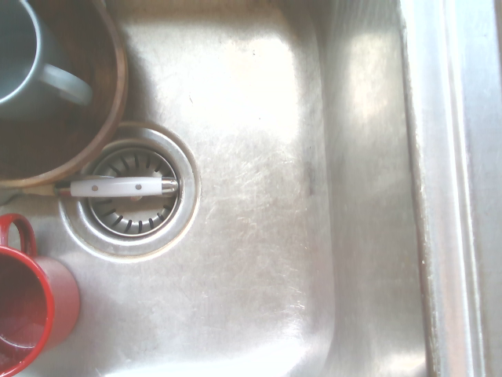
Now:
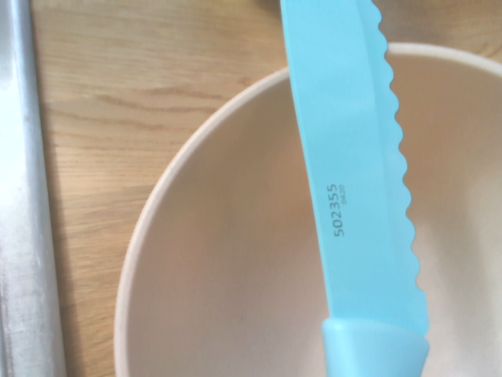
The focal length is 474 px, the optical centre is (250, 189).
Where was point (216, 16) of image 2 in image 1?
out of view
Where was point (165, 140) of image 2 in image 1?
out of view
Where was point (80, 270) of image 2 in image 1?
out of view
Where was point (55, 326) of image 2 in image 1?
out of view
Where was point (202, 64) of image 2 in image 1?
out of view
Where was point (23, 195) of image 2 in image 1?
out of view
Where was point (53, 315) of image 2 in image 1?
out of view
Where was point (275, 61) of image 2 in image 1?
out of view
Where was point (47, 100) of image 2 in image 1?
out of view
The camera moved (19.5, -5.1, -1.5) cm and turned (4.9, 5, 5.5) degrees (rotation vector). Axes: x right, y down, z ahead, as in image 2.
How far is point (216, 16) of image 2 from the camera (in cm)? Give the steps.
Match in image 1: out of view, so can't triangulate
Estimated depth ≈ 24.6 cm
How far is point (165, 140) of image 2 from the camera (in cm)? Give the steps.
Match in image 1: out of view, so can't triangulate
Estimated depth ≈ 23.6 cm
